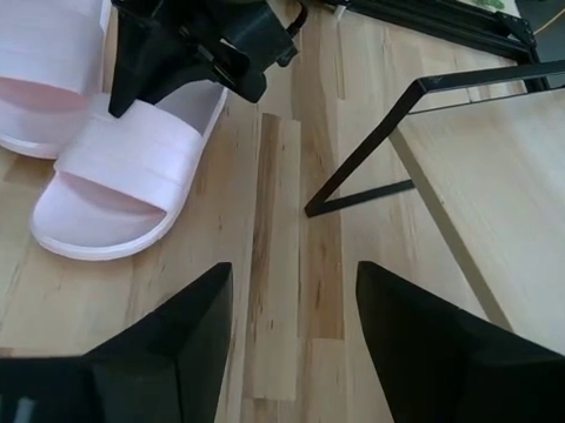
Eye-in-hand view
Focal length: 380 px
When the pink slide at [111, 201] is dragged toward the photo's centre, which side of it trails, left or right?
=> left
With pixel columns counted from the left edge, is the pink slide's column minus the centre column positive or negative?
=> negative
